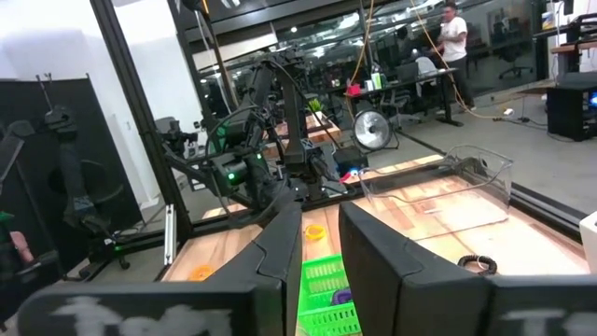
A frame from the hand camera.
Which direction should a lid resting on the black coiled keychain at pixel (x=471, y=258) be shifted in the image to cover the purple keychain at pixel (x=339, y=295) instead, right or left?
left
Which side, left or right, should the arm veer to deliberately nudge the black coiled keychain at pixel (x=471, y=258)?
right
